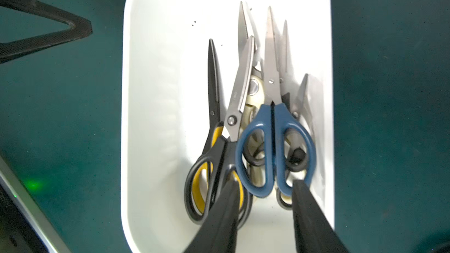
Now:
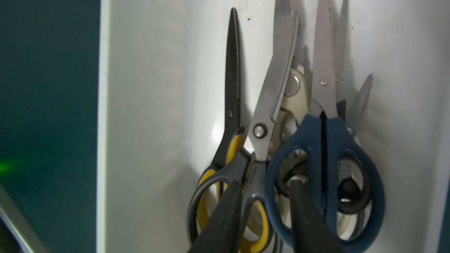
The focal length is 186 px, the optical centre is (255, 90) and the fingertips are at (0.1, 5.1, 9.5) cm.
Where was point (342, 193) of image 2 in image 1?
[295, 159]
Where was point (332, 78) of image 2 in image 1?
[277, 78]
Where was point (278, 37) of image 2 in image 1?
[241, 54]
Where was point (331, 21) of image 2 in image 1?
[275, 40]
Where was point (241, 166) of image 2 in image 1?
[220, 147]
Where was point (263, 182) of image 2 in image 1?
[235, 155]
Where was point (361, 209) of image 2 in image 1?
[305, 165]
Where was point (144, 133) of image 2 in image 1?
[149, 132]
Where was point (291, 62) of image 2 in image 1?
[251, 71]
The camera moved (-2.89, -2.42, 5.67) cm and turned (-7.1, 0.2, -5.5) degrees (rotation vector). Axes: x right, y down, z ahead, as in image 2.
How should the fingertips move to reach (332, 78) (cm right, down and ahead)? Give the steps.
Match in image 1: (277, 78)
Lens distortion: small
Corrected for the turn = (277, 78) rotated by (7.1, -0.2, 5.5) degrees = (279, 57)
Parallax in x = 279 − 332 = -53 px
Pixels from centre = 279 − 255 = 24 px
Depth = (focal length × move right − pixels from centre × move ahead) / parallax = (186 × (-2.89) − 24 × 5.67) / (-53) = (-537.54 − 136.08) / (-53) = -673.62 / (-53) = 12.7 cm
Right of the camera = (x − centre x) × depth / focal length = (332 − 255) × 12.7 / 186 = 5.3 cm
Down from the camera = (y − centre y) × depth / focal length = (78 − 90) × 12.7 / 186 = -0.8 cm
Offset = (right, down, depth) − fingertips = (5.3, -0.8, 12.7) − (0.1, 5.1, 9.5) = (5.2, -5.9, 3.2) cm
Would closing now pinch that exact spot? no
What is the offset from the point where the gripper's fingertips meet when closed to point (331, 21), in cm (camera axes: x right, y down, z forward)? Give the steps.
Match in image 1: (275, 40)
Lens distortion: small
Corrected for the turn = (275, 40) rotated by (7.1, -0.2, 5.5) degrees = (281, 17)
Parallax in x = 281 − 331 = -50 px
Pixels from centre = 281 − 255 = 26 px
Depth = (focal length × move right − pixels from centre × move ahead) / parallax = (186 × (-2.89) − 26 × 5.67) / (-50) = (-537.54 − 147.42) / (-50) = -684.96 / (-50) = 13.7 cm
Right of the camera ≈ 5.6 cm
Down from the camera ≈ -4.8 cm
Offset = (right, down, depth) − fingertips = (5.6, -4.8, 13.7) − (0.1, 5.1, 9.5) = (5.5, -9.9, 4.2) cm
Would closing now pinch that exact spot? no
